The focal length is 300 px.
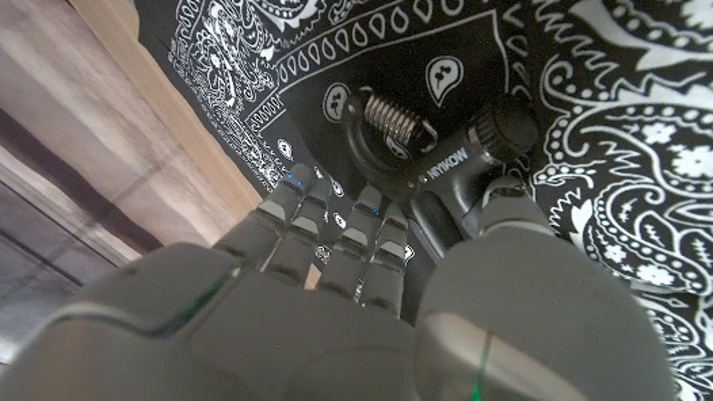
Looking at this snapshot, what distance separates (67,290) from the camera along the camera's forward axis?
1.523ft

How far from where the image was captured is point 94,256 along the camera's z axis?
491mm

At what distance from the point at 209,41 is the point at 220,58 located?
0.010 metres

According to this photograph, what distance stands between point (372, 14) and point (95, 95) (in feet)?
1.755

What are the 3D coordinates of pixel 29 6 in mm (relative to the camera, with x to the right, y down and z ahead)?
(-420, -230, 389)

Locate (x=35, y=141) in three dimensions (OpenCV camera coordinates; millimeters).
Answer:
(-481, -81, 446)

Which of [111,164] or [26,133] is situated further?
[111,164]

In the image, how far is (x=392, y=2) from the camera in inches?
4.13

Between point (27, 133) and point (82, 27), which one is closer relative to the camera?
point (82, 27)

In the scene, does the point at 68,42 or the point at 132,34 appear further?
the point at 68,42

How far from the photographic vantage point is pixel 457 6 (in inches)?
3.73

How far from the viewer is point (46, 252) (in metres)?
0.451

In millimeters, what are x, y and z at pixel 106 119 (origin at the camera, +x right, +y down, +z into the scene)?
(-419, -124, 501)

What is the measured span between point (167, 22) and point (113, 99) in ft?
0.946

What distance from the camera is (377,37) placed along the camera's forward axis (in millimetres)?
116

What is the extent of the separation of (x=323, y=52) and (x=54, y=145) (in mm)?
558

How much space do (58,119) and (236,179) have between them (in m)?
0.400

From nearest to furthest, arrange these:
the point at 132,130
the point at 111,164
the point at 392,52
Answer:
1. the point at 392,52
2. the point at 132,130
3. the point at 111,164

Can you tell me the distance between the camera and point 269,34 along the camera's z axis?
15.0 centimetres

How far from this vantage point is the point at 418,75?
0.375 feet

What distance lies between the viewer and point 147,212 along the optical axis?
547 millimetres

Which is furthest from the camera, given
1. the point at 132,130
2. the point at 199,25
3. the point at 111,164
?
the point at 111,164
